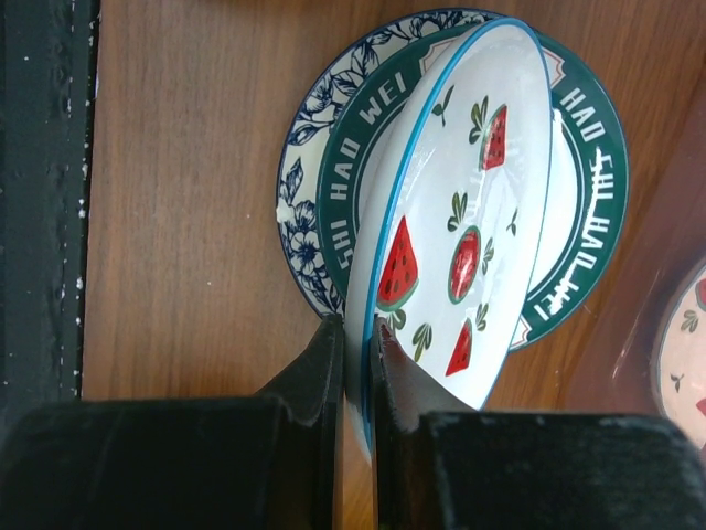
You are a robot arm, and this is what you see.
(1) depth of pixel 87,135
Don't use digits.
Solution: two hundred thirty-six millimetres
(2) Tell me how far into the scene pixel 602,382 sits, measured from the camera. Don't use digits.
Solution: three hundred forty-seven millimetres
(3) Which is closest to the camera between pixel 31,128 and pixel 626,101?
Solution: pixel 31,128
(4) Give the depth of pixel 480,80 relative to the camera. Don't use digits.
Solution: one hundred seventy-three millimetres
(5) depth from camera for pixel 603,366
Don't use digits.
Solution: three hundred forty-four millimetres
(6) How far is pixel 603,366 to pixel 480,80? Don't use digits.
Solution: two hundred seventy-one millimetres
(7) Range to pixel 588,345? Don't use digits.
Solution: three hundred thirty-seven millimetres
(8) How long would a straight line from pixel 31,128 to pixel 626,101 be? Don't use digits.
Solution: three hundred sixty-six millimetres
